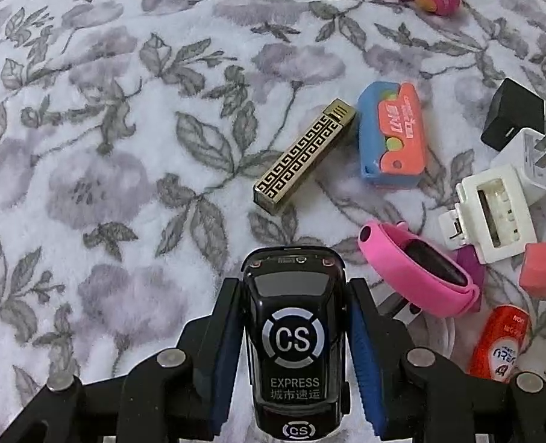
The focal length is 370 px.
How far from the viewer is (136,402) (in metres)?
0.07

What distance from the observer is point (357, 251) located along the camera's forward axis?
0.21m

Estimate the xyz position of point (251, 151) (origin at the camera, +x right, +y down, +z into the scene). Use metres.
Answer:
(-0.014, -0.044, 0.229)

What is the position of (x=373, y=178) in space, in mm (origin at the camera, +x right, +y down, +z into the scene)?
(59, -25, 212)

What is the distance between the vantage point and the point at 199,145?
0.756 ft

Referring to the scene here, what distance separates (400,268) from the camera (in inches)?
6.33

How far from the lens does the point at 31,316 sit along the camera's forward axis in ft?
0.62

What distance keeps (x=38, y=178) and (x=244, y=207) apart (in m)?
0.15

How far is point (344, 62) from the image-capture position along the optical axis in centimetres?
25.6

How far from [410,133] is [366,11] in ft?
0.48

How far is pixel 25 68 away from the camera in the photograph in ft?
0.86

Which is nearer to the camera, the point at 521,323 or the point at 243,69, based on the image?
the point at 521,323

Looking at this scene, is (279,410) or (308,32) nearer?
(279,410)

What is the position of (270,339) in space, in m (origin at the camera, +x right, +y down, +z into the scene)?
(-0.001, 0.033, 0.102)

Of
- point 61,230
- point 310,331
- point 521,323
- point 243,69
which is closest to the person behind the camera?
point 310,331

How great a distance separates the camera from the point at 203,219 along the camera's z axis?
21.3 centimetres

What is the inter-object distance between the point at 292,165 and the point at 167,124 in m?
0.10

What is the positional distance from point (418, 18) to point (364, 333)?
301mm

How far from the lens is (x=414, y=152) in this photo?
8.08 inches

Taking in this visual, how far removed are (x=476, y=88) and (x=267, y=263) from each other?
0.24m

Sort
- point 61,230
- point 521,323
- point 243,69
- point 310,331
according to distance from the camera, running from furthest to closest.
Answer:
point 243,69
point 61,230
point 521,323
point 310,331

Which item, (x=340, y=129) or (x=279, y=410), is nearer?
(x=279, y=410)

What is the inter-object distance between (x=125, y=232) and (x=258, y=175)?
0.289 ft
